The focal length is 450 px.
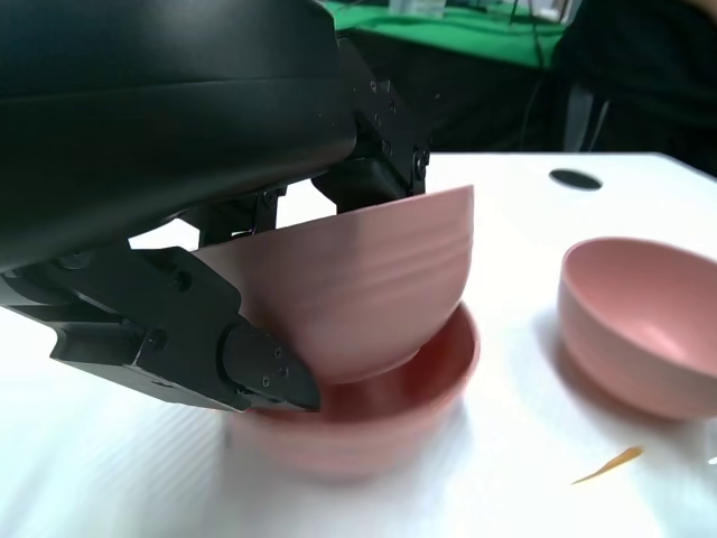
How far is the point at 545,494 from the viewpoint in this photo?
0.20 meters

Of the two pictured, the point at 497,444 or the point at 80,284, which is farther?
the point at 497,444

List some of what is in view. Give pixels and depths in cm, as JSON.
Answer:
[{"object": "tilted bowl", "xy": [359, 290], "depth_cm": 11.7}]

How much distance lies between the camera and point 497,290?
0.32 m

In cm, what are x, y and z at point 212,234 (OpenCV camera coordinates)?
(-4.6, -1.0, 13.3)

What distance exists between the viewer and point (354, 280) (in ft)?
0.38

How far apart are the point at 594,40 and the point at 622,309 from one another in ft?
2.05

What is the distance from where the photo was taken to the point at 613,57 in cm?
69.9

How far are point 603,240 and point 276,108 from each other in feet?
0.86

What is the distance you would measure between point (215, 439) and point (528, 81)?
874mm

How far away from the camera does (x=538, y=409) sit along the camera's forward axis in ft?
0.77

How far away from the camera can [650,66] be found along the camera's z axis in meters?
0.67

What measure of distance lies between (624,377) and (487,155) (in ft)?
1.35

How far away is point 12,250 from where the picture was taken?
0.183 ft

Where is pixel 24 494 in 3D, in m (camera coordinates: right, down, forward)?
(-0.136, 0.090, 0.176)

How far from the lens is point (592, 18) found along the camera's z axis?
0.72 m

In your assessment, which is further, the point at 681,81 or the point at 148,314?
the point at 681,81
